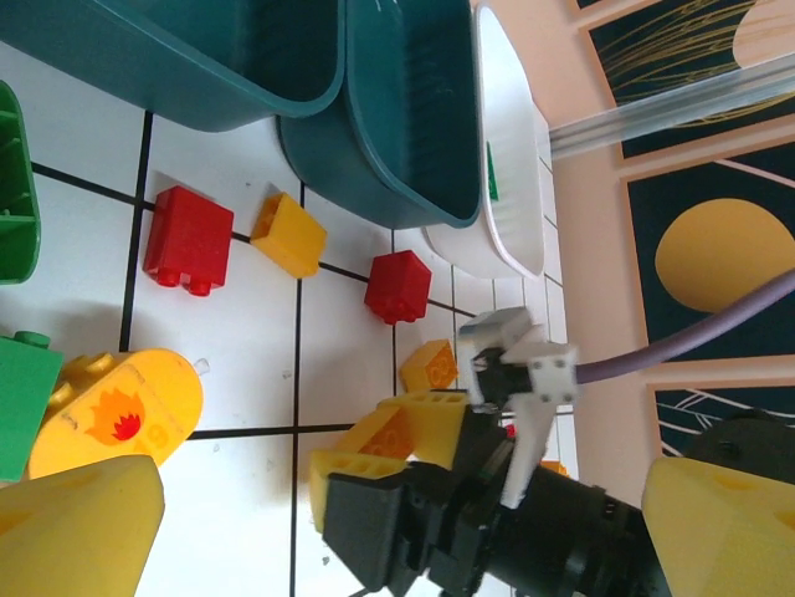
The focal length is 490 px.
Question: I'd like the distance from the camera to the red brick near column 188, row 240.
Answer: 215 mm

Question: How wide should I open the fingers to get around the small yellow brick near column 288, row 234?
Answer: 43 mm

